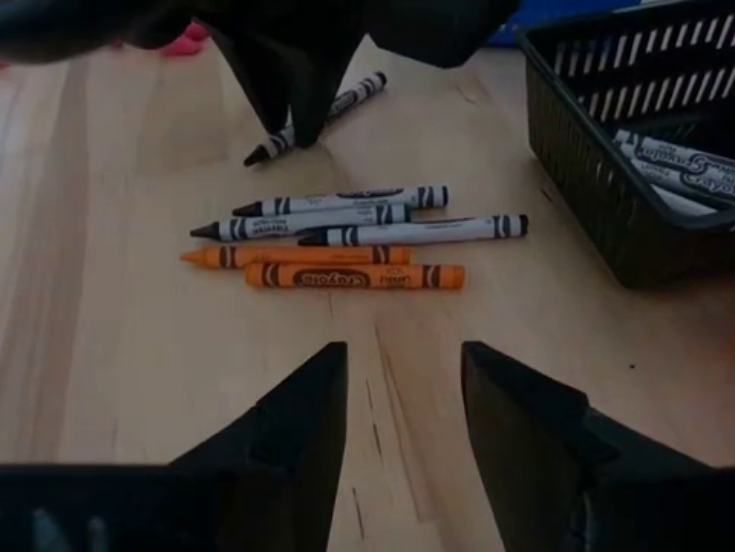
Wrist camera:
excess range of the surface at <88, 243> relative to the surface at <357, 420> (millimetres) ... 55
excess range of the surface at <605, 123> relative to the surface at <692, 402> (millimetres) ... 69
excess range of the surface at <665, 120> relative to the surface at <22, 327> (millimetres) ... 40
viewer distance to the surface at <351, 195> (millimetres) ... 211
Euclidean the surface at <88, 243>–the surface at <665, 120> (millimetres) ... 268
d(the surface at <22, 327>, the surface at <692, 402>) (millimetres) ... 241
